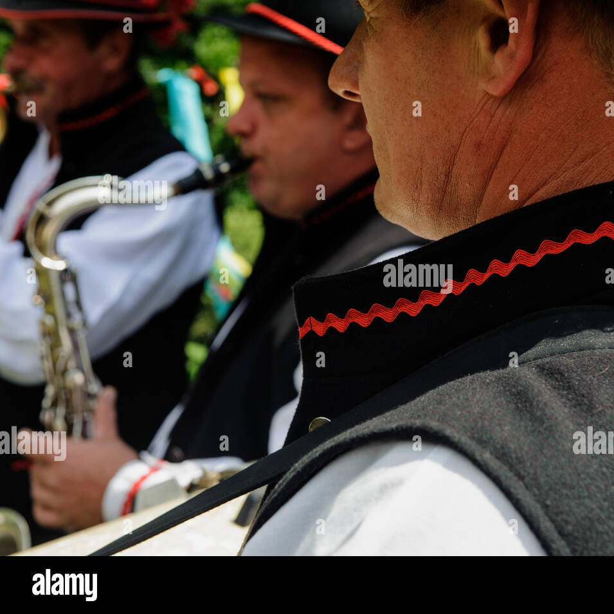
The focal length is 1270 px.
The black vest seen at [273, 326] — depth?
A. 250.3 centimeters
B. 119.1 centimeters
B
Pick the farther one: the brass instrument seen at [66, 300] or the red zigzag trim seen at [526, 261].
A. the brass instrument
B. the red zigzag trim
A
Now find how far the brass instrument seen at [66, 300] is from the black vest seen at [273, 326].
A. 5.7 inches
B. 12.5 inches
B
